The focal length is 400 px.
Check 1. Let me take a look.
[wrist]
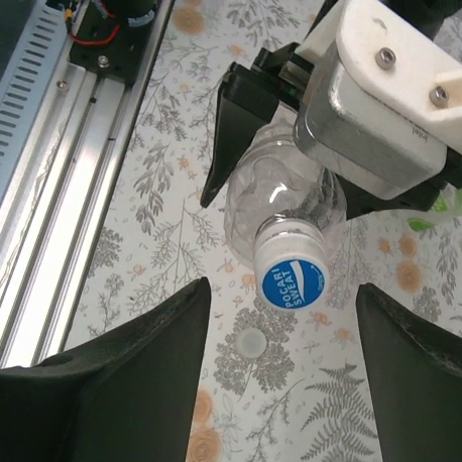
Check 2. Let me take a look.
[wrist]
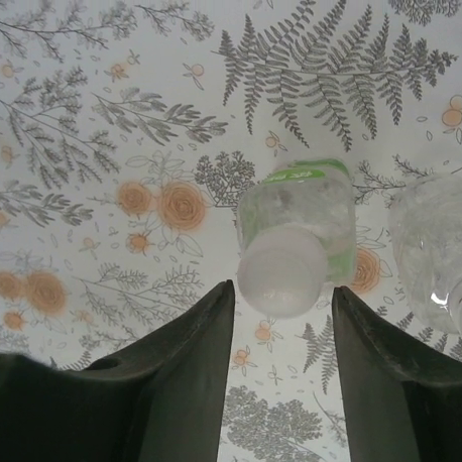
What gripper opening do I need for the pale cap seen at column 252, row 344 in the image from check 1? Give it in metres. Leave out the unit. 0.035
